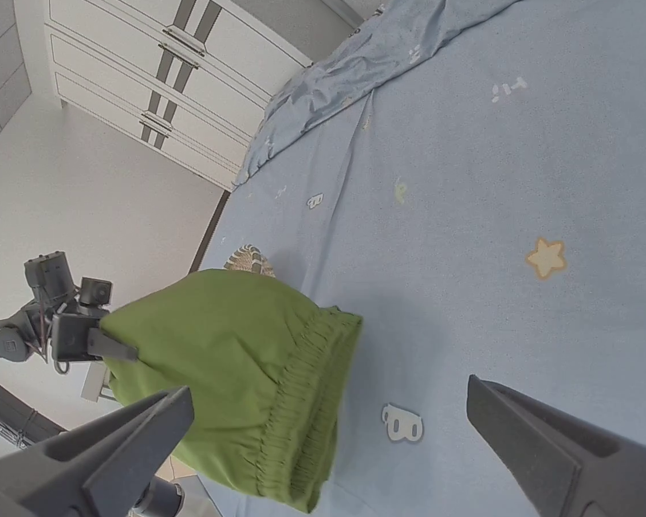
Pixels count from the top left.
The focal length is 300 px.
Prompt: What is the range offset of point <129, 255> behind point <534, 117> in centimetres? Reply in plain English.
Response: The depth gap between point <534, 117> and the farther point <129, 255> is 262.1 centimeters.

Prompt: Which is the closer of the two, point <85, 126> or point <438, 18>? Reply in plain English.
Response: Point <85, 126> and point <438, 18> differ in depth, and the closer of them is point <438, 18>.

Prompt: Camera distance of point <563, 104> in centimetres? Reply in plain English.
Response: Measured from the camera, point <563, 104> is 23.9 centimeters away.

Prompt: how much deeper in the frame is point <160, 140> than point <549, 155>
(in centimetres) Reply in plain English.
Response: From the camera, point <160, 140> is more distant than point <549, 155> by 177.3 centimeters.

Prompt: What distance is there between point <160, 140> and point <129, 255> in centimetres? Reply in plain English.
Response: The real-world distance between point <160, 140> and point <129, 255> is approximately 150.7 centimeters.

